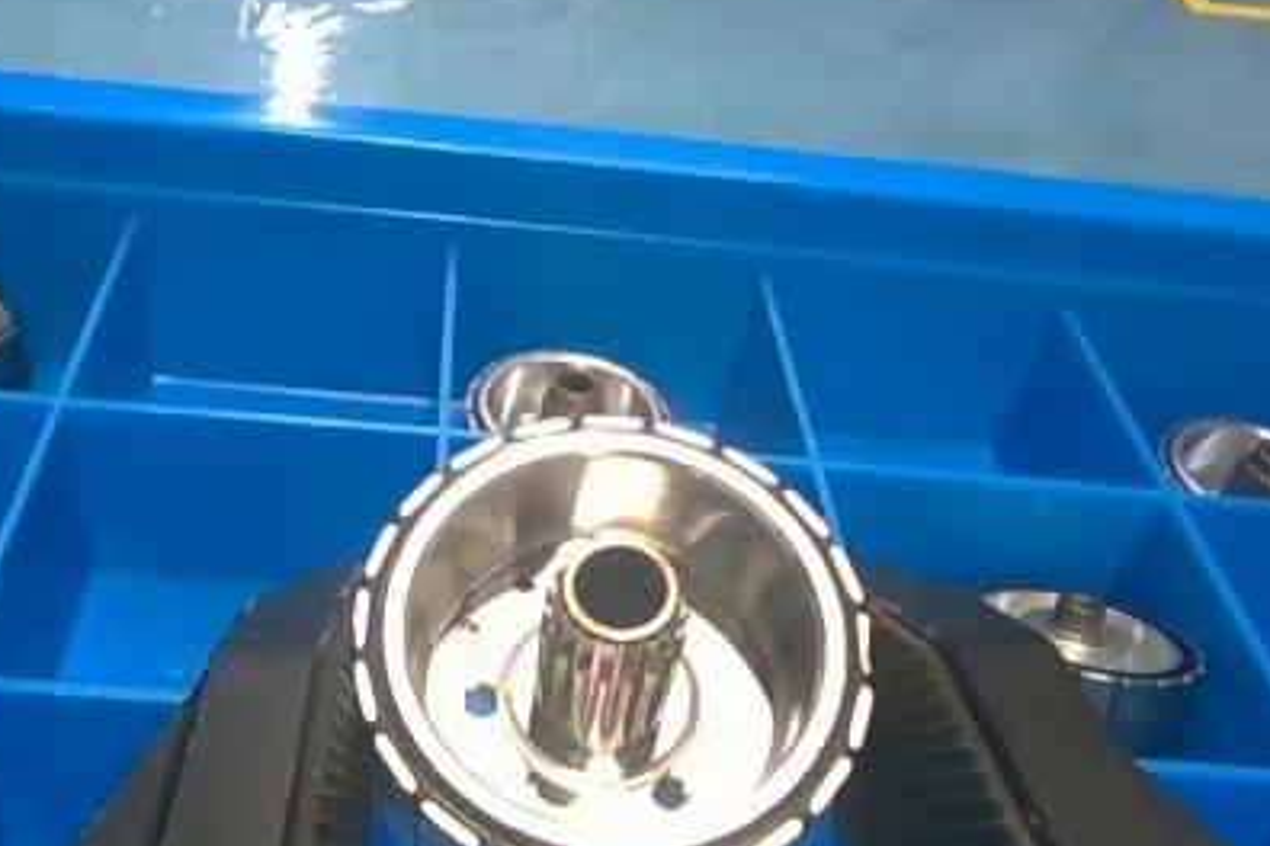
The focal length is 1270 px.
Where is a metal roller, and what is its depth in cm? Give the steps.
Location: (610, 632)
Edges: (354, 685), (867, 685)
Apparent size = 867 - 354 = 513 px
Real size ≈ 3.3 cm
Distance from the camera = focal length * real size / apparent size = 1270 * 3.3 / 513 = 8.2 cm
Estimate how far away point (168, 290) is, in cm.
21.3
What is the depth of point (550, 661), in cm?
8.2
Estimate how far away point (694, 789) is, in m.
0.084
